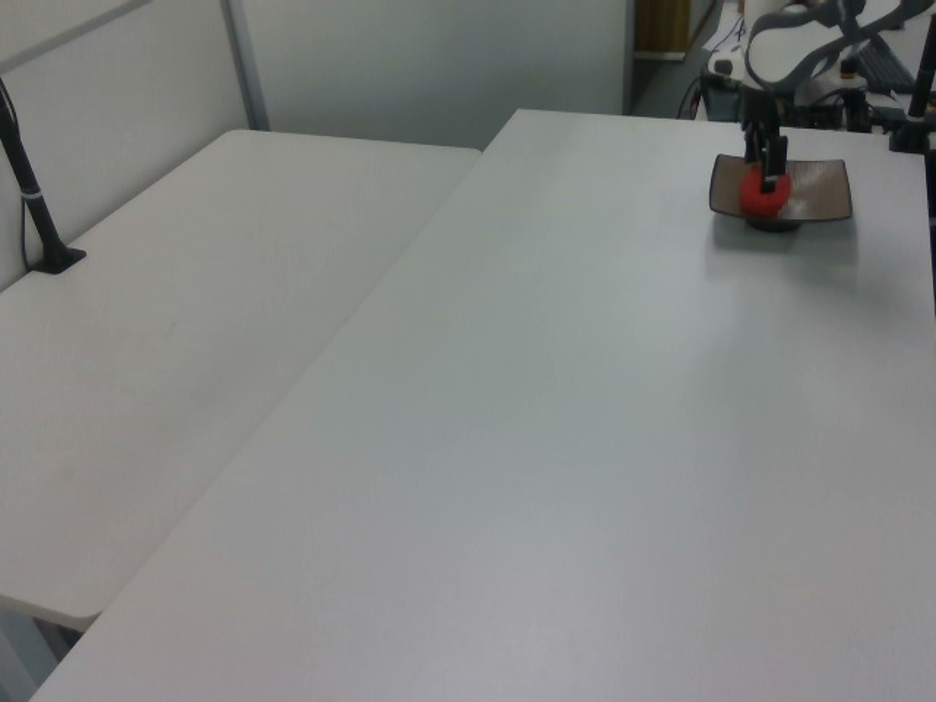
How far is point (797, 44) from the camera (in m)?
1.11
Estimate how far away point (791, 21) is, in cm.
110.5
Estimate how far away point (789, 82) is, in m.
1.15
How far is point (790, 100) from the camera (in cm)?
131.1
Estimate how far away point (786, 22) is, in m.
1.11
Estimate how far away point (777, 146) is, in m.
1.32
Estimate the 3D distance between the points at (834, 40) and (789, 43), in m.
0.06
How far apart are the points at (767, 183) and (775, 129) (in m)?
0.08
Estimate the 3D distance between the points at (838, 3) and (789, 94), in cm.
25.4
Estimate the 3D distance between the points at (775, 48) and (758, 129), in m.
0.25
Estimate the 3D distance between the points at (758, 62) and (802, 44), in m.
0.06
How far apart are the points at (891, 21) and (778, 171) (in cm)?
34.1
